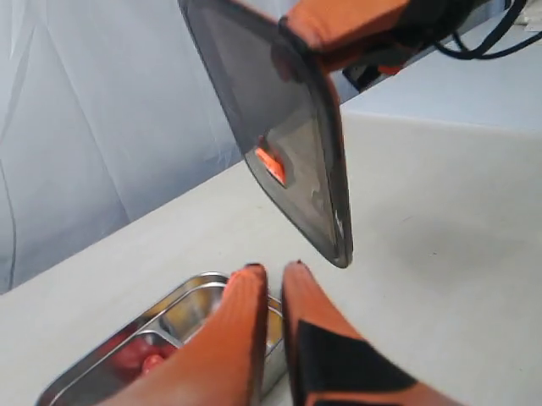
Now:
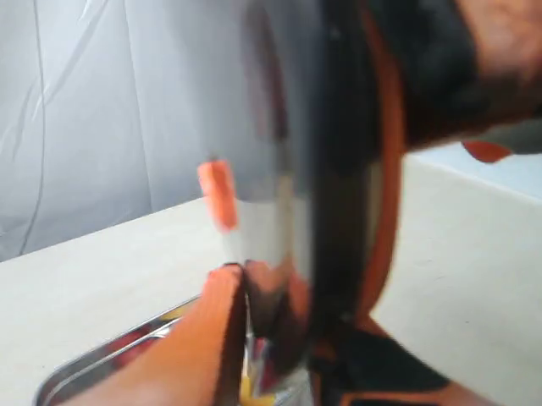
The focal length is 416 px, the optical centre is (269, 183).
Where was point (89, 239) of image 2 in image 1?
[71, 262]
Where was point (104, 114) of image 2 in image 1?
[58, 140]
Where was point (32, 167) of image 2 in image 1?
[0, 207]
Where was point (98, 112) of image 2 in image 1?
[51, 139]
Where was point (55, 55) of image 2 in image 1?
out of view
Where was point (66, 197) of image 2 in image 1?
[41, 228]
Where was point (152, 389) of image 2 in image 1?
on the gripper
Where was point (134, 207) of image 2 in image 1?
[111, 223]
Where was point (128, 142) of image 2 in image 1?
[89, 162]
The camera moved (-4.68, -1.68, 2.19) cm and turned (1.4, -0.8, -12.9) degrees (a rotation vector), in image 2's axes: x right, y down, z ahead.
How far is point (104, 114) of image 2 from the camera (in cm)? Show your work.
Match in image 1: (58, 140)
Lens distortion: small
Without the rotation = (58, 140) rotated by (-1.4, 0.8, 12.9) degrees = (80, 106)
Shift in x = 80 - 104 = -24 px
Pixels from centre = 80 - 269 = -189 px
Depth = (focal length * move right - pixels from centre * move ahead) / shift = (416 * (-4.68) - (-189) * 2.19) / (-24) = (-1946.88 - (-413.91)) / (-24) = -1532.97 / (-24) = 63.9 cm
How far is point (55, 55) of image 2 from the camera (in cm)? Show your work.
Match in image 1: out of view, so can't triangulate
Estimated depth: about 58.7 cm
